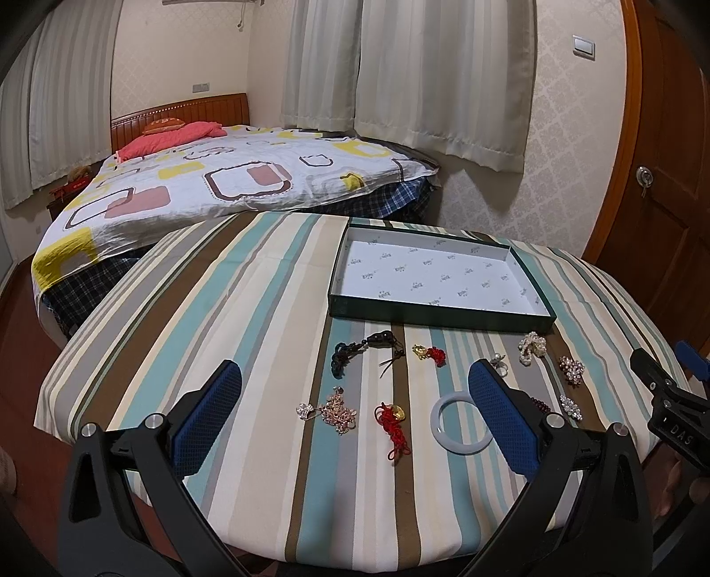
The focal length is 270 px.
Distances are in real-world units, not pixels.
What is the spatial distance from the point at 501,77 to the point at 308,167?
76.1 cm

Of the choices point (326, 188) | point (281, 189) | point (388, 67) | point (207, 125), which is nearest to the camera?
point (281, 189)

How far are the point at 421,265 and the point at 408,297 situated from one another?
0.321ft

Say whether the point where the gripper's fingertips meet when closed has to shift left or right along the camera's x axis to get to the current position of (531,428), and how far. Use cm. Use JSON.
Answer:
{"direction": "right", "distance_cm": 5.2}

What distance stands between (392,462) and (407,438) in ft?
0.093

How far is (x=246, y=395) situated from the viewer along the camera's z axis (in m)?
0.243

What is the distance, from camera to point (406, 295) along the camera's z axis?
0.390m

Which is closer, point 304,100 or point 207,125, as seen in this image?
point 304,100

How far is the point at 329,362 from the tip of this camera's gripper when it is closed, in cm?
16.6

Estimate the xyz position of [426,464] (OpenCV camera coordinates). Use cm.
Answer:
(6.3, 15.6, 19.9)

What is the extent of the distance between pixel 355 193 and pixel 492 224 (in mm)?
590

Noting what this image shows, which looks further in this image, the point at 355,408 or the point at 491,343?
the point at 491,343

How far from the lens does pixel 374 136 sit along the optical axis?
118.4 centimetres

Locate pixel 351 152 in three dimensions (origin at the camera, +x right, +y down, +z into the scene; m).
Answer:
(-0.016, -0.548, 1.023)

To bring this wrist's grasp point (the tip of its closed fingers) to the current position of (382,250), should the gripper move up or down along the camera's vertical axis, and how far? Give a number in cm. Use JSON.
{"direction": "up", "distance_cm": 10.0}

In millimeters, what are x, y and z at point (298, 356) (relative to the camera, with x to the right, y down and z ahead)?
(-62, 76, 291)

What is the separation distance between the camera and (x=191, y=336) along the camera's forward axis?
29.1cm

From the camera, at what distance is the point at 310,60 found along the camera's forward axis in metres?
1.165

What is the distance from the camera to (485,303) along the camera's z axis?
38.7cm

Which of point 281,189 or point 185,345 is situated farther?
point 281,189

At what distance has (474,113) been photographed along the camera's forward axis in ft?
2.640

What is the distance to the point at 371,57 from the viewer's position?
0.951 m

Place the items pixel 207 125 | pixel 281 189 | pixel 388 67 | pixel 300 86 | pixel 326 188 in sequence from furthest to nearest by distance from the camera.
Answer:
pixel 207 125
pixel 300 86
pixel 388 67
pixel 326 188
pixel 281 189

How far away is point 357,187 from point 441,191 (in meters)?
0.471

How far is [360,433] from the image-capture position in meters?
0.223

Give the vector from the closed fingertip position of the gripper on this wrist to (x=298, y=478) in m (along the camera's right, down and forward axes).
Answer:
(-0.047, 0.124, 0.052)

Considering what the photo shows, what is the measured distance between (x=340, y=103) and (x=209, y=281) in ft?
4.188
